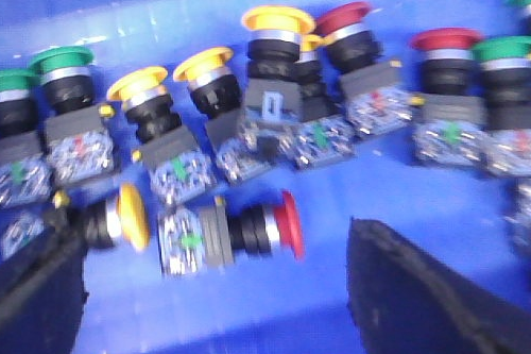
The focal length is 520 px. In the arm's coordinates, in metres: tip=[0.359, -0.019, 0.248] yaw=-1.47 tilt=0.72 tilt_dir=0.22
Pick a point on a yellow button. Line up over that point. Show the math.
Yellow button: at (146, 79)
Spot straight below the gripper: (232, 318)
Offset right in the image ≈ -0.046 m
Offset up in the image ≈ 0.121 m
Image right, in the arm's axes = (cos(yaw), sin(yaw)) = (cos(-1.47), sin(-1.47)) = (0.101, -0.995)
Image up, in the arm's axes = (-sin(yaw), cos(yaw)) = (0.995, 0.101)
Move = offset right × image right + offset up × image up = -0.046 × (0.101, -0.995) + 0.121 × (0.995, 0.101) = (0.116, 0.058) m
Goal = tip + move = (0.359, -0.019) + (0.116, 0.058) = (0.475, 0.039) m
Distance to move = √(0.116² + 0.058²) = 0.130 m
Lined up before moving (within 0.02 m)? 0.130 ≥ 0.02, so no
